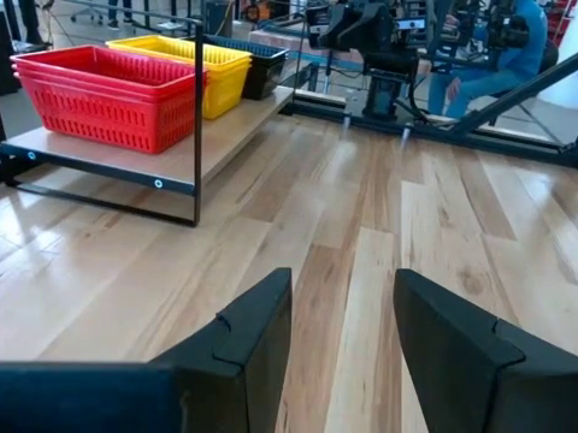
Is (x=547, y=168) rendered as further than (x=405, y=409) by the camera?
Yes

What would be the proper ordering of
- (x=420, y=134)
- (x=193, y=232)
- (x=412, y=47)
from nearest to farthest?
(x=193, y=232) < (x=412, y=47) < (x=420, y=134)

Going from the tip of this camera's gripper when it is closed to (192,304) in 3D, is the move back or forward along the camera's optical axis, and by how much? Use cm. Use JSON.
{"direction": "forward", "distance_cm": 18.6}

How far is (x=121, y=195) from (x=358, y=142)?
37.4 centimetres

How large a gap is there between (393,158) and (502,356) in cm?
55.9

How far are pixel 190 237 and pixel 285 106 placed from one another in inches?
16.50

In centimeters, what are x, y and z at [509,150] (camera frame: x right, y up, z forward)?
(39.0, 11.6, 66.1)

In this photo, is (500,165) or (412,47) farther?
(500,165)

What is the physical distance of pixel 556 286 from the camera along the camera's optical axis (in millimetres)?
352

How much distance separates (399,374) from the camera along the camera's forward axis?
0.842 feet

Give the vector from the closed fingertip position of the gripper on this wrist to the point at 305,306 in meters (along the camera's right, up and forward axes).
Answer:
(-0.004, -0.050, 0.195)

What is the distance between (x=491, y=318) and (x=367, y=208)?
0.379m

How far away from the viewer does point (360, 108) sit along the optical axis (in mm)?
713

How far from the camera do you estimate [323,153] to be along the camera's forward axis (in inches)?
22.62

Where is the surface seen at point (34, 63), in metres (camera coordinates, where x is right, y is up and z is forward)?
(-0.231, 0.139, 0.368)

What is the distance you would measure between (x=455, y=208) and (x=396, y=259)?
15.3 cm

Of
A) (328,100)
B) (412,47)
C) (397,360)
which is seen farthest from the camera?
(328,100)

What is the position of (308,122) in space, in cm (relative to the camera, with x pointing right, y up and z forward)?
(3.6, 16.8, 69.4)

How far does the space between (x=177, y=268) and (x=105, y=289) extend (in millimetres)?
55

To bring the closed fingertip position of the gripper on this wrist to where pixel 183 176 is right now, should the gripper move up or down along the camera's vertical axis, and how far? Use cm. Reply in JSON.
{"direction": "up", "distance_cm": 5.7}

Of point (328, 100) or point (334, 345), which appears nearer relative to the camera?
point (334, 345)

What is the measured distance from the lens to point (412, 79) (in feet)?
2.145

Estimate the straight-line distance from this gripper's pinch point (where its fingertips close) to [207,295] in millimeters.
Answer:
215

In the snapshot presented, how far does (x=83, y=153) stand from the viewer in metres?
0.383

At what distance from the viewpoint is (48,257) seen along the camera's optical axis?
32.2 centimetres

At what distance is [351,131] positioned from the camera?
0.674 metres

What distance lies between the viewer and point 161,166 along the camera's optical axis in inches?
14.90
